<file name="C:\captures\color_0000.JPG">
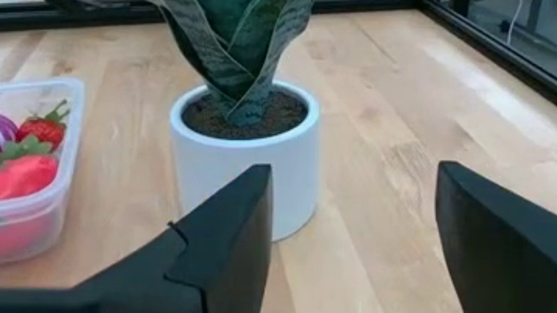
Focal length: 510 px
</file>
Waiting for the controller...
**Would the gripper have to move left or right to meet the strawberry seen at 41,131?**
left

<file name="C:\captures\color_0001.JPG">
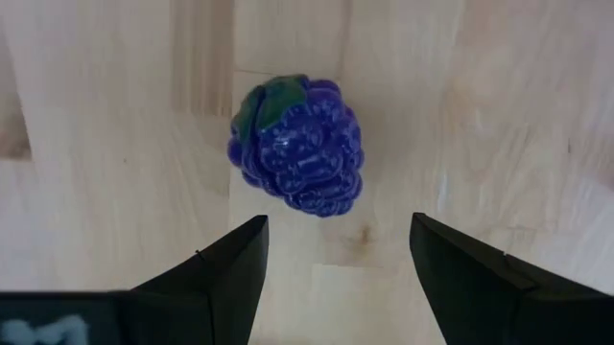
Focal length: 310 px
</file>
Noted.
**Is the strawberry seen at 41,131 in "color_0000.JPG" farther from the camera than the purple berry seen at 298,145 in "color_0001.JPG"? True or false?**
True.

